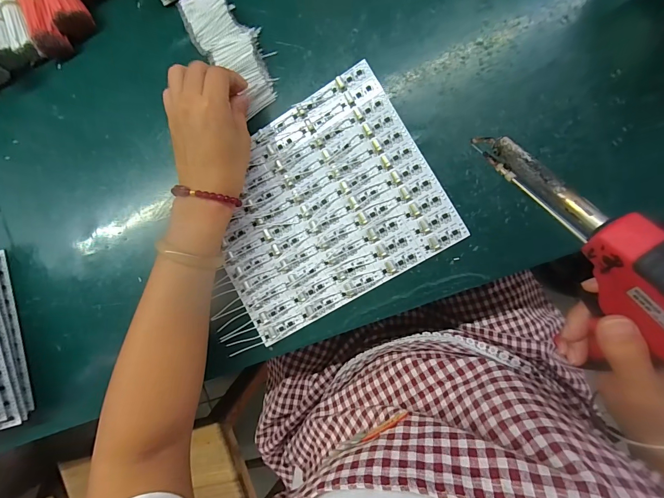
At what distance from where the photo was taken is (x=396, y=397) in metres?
0.308

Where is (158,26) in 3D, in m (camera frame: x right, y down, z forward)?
(-0.188, -0.241, 0.360)

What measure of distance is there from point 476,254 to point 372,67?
20.5cm

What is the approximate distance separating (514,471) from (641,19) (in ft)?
1.252

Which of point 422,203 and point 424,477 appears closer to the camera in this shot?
point 424,477

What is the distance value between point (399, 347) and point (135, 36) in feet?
1.493

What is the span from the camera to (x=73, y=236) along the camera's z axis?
39.4 centimetres

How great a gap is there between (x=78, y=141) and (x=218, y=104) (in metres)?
0.229

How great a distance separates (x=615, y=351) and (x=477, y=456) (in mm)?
105

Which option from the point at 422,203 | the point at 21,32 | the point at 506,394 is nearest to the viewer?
the point at 506,394

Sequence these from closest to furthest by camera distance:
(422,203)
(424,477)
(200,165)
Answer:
(424,477) → (200,165) → (422,203)

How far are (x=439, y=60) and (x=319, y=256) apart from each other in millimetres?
220

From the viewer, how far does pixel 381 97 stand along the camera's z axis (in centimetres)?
32.3

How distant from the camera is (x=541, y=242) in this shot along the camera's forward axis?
0.303m

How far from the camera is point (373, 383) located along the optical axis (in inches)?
12.93

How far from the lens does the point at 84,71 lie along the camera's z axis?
382mm

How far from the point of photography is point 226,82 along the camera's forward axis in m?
0.290

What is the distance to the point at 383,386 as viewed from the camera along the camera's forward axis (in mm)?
321

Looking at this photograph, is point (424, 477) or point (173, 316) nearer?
point (424, 477)

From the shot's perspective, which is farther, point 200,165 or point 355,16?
point 355,16

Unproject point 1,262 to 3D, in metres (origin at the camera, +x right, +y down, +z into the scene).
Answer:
(-0.403, 0.016, 0.405)

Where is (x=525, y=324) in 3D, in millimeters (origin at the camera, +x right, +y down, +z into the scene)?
(242, 94, 416)

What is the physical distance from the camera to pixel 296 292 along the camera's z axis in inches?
13.44
